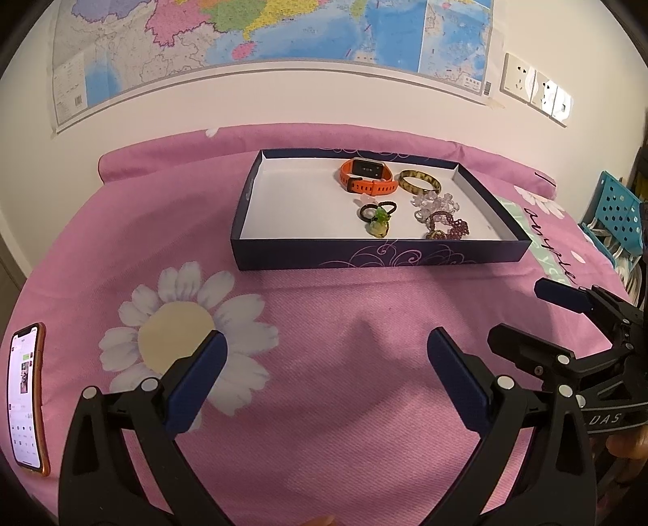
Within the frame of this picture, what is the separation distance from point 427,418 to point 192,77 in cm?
50.3

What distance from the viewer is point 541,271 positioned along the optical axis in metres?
0.214

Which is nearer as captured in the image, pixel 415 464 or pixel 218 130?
pixel 415 464

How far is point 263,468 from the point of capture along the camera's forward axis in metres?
0.093

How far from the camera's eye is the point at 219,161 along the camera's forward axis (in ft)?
1.015

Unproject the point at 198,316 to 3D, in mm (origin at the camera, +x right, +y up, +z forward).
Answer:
(-90, -39, 157)

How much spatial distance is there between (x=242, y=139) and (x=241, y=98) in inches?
2.82

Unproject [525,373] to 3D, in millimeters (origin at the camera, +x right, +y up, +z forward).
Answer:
(155, -87, 133)

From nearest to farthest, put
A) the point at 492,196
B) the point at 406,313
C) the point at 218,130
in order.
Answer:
the point at 406,313, the point at 492,196, the point at 218,130

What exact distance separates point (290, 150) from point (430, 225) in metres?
0.198

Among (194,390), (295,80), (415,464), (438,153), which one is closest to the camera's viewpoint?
(194,390)

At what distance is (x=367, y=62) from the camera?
0.290 metres

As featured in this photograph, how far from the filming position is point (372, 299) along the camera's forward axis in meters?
0.180

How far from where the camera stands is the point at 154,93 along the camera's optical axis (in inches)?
10.86

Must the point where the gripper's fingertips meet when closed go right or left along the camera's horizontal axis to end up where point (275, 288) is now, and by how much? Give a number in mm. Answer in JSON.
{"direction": "left", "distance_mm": 37}

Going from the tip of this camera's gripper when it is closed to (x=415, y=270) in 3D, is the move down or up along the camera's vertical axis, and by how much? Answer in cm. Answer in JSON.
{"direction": "up", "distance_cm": 2.7}

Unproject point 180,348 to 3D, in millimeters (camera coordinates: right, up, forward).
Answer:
(-97, -58, 138)

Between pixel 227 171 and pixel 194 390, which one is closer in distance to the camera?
pixel 194 390

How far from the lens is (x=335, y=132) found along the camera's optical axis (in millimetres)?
358

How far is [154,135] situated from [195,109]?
101 millimetres

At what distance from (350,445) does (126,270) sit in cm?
22.7

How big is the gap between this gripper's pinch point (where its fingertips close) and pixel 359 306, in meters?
0.050

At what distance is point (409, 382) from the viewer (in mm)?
136

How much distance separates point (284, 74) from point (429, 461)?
46.5 centimetres

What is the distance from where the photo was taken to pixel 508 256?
212mm

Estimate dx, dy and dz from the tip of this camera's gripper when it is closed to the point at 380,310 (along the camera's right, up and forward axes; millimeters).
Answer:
(39, 0, 43)

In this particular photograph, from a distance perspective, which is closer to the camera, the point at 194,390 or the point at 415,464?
the point at 194,390
